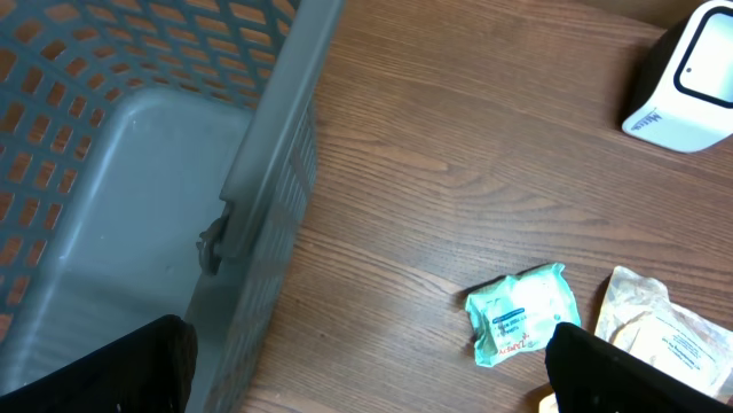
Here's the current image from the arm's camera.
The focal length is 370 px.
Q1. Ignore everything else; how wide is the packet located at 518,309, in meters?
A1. 0.075m wide.

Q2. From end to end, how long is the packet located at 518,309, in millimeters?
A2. About 105mm.

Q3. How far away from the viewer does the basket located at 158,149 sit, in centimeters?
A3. 39.6cm from the camera.

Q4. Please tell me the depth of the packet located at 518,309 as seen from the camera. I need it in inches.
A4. 14.4in from the camera.

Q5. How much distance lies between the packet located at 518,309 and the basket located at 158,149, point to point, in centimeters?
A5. The distance is about 40.8cm.

